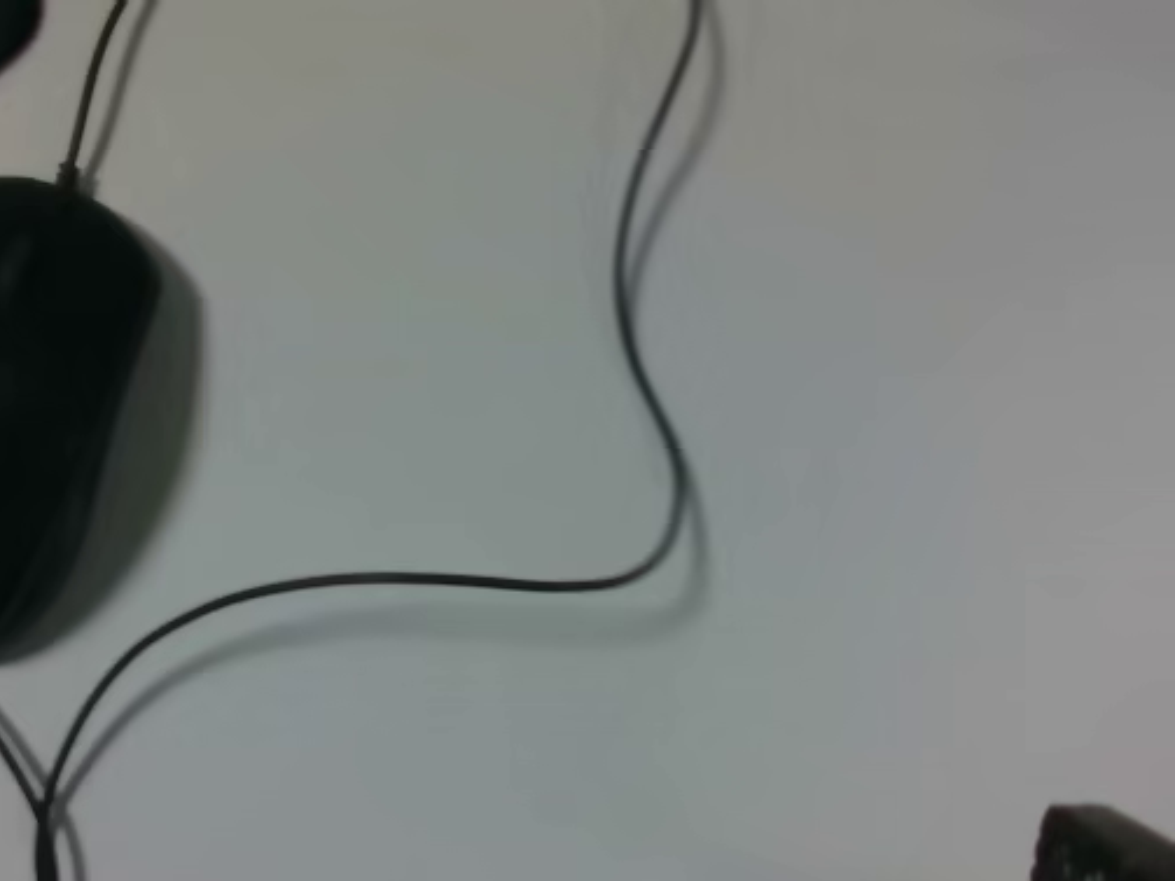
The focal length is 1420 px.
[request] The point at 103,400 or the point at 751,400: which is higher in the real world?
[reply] point at 103,400
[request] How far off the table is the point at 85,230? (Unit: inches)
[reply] 1.0
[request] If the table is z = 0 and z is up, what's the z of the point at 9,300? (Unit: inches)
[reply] 1.3
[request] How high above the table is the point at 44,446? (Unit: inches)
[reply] 1.3
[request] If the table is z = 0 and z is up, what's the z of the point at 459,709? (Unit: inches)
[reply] 0.0
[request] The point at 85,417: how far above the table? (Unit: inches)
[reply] 1.1
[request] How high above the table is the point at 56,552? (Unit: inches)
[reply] 0.7
